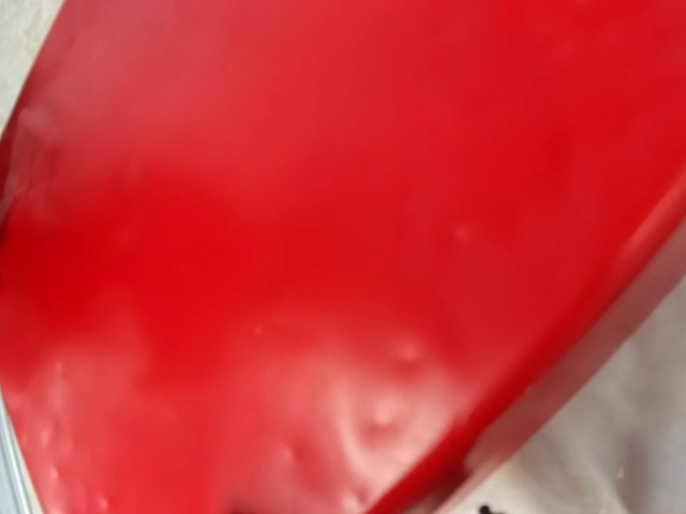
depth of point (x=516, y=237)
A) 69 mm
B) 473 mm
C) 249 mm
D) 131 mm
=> A)
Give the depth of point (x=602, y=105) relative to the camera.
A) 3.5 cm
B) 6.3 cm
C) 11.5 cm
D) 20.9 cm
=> B)
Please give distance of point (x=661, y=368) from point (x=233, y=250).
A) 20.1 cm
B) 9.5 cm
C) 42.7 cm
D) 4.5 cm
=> B)
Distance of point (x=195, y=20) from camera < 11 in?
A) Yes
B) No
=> A)
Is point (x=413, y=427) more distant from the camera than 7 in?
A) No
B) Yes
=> A)
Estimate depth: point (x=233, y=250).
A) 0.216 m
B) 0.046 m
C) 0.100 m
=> C)
